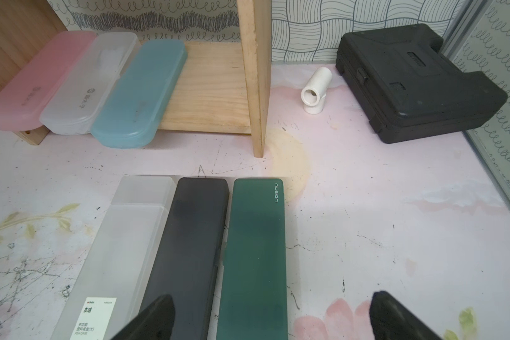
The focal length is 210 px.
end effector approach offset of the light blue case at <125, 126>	8.0in.
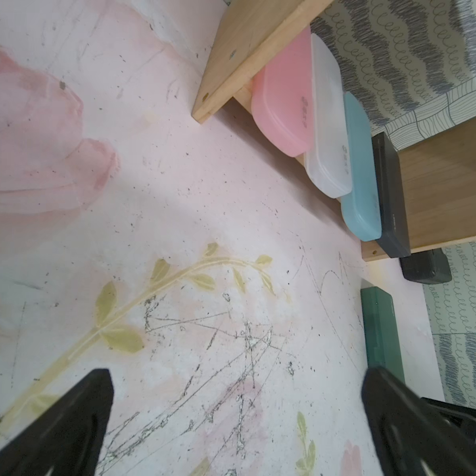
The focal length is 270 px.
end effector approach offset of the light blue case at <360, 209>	9.1in.
